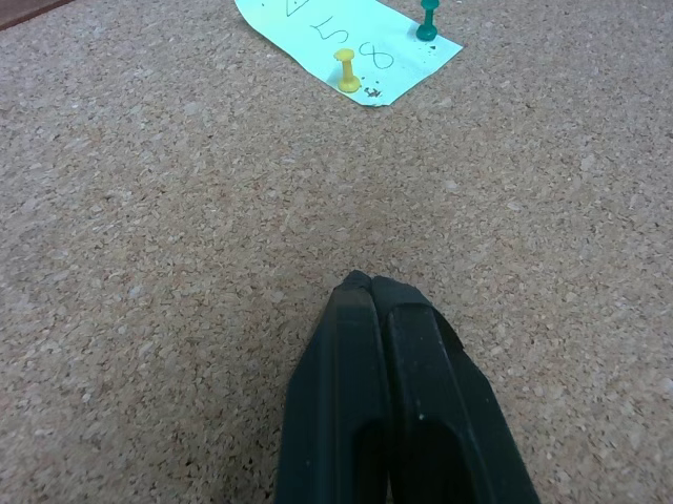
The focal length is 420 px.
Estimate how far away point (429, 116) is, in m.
0.137
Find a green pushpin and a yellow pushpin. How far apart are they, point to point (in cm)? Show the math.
Green pushpin: pixel (426, 32), depth ≈ 15.5 cm
Yellow pushpin: pixel (349, 84), depth ≈ 14.2 cm
Offset across the image ≈ 3.9 cm
Depth offset = 15.5 − 14.2 = 1.3 cm
Total distance = √(offset across the image² + depth offset²) = √(3.9² + 1.3²) = 4.1 cm
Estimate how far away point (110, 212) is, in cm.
11.4
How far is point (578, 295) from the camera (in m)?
0.107
